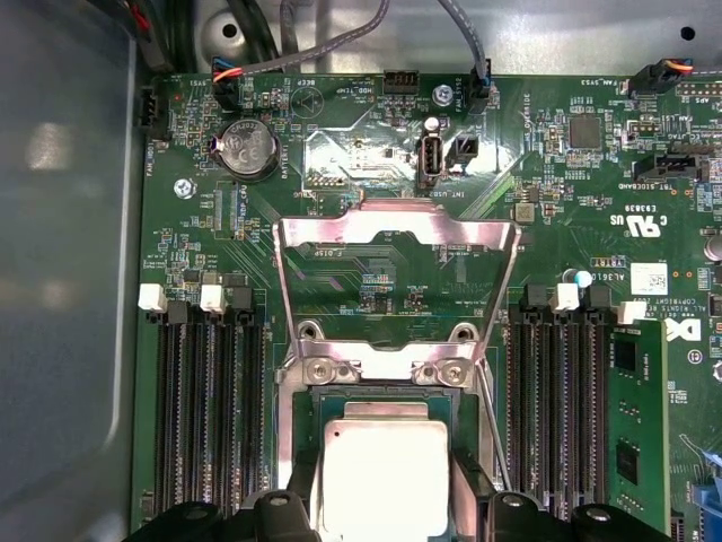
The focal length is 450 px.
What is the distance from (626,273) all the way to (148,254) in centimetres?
17.4

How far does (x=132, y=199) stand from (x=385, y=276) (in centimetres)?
9.6

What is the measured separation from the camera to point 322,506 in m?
0.15

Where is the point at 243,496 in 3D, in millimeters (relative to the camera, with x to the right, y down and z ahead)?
(-42, 78, 156)

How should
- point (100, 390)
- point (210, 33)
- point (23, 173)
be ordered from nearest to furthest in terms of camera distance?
point (23, 173) → point (100, 390) → point (210, 33)

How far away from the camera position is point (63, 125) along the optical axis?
127mm

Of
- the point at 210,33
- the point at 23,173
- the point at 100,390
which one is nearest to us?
the point at 23,173

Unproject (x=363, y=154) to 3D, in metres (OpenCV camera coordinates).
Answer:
(0.001, -0.045, 0.163)

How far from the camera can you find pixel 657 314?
0.520 ft

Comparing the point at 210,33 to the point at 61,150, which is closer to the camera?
the point at 61,150

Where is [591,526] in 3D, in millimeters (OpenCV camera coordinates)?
(46, 50, 89)

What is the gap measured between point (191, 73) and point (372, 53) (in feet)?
0.23

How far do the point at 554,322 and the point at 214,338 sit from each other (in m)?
0.12

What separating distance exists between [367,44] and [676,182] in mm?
129

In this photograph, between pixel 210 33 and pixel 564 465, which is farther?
pixel 210 33

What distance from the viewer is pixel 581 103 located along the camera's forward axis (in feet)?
0.54

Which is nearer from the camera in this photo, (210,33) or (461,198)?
(461,198)

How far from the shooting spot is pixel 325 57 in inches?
7.09

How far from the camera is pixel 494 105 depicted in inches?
6.44

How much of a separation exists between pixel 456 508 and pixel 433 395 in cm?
3.6

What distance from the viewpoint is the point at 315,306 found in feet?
0.53

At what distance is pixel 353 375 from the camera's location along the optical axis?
0.15 metres

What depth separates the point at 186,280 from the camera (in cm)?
16.2
